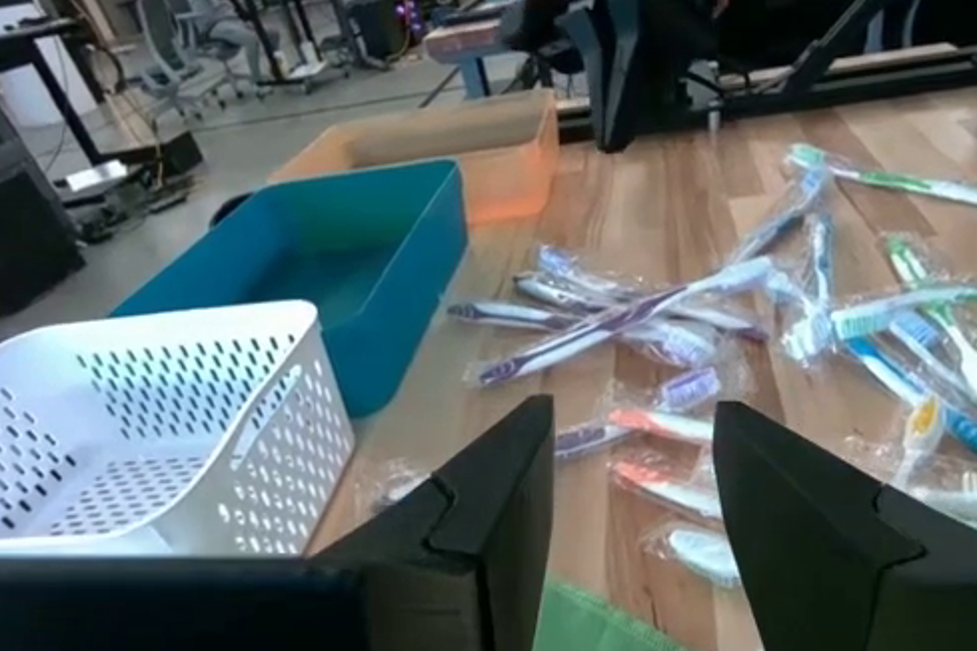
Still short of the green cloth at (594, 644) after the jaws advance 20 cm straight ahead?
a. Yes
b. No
b

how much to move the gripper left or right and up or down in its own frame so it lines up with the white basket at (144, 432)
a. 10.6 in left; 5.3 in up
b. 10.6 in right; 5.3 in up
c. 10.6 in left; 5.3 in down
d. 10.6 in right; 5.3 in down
c

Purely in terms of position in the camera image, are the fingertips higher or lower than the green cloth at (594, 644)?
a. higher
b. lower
a

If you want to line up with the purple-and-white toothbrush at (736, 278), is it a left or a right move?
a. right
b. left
a

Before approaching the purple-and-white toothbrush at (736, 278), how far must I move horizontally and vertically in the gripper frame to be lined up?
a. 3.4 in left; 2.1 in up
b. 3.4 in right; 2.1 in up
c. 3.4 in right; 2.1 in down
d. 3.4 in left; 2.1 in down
c

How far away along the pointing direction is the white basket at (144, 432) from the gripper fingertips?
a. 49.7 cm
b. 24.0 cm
b

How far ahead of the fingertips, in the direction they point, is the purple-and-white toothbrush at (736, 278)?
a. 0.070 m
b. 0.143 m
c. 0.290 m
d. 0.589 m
c

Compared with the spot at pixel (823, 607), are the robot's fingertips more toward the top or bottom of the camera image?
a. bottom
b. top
b

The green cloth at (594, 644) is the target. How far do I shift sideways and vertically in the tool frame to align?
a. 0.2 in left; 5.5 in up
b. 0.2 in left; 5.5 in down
b

